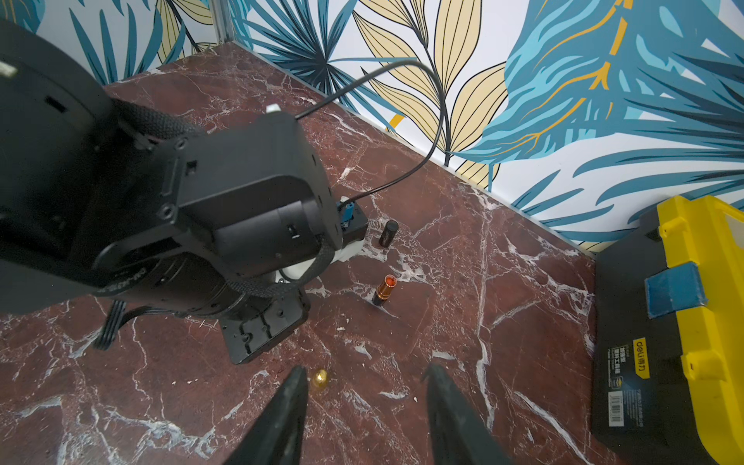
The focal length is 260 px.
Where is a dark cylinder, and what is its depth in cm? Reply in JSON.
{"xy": [391, 226], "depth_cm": 40.6}
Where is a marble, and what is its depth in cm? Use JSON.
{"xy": [489, 309], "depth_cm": 41.8}
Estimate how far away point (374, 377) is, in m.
0.33
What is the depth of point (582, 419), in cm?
35.7
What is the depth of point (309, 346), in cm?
33.4
